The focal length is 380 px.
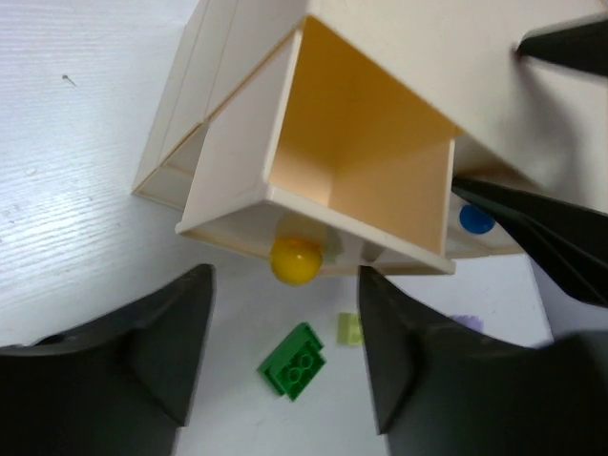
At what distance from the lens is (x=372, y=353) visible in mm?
119

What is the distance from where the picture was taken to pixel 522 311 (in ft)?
2.015

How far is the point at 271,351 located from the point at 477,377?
31.5 centimetres

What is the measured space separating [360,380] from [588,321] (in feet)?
1.673

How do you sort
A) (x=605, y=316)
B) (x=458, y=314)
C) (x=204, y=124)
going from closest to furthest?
1. (x=204, y=124)
2. (x=458, y=314)
3. (x=605, y=316)

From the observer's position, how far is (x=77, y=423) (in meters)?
0.063

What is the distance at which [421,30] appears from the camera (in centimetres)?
13.2

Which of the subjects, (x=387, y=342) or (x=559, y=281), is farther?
(x=559, y=281)

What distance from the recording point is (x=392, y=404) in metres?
0.095

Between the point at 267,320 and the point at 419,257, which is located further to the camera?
the point at 267,320

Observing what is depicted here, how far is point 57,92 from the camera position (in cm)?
27.2

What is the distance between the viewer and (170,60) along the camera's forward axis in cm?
32.5

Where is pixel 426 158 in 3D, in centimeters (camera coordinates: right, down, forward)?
(4.7, -2.7, 14.7)

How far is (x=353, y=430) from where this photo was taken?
388 mm

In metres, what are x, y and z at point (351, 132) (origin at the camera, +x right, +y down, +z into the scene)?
(0.025, -0.050, 0.196)

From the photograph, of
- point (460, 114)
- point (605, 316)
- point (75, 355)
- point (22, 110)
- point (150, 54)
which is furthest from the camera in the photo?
point (605, 316)

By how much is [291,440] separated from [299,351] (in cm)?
8.9

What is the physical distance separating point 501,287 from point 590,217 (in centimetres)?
51.2

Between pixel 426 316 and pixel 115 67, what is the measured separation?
0.314 m

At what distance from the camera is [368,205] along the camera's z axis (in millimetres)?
166

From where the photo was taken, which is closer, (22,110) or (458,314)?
(22,110)

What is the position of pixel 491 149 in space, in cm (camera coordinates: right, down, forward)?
(7.2, -3.0, 14.6)

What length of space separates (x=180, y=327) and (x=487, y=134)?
0.131 metres
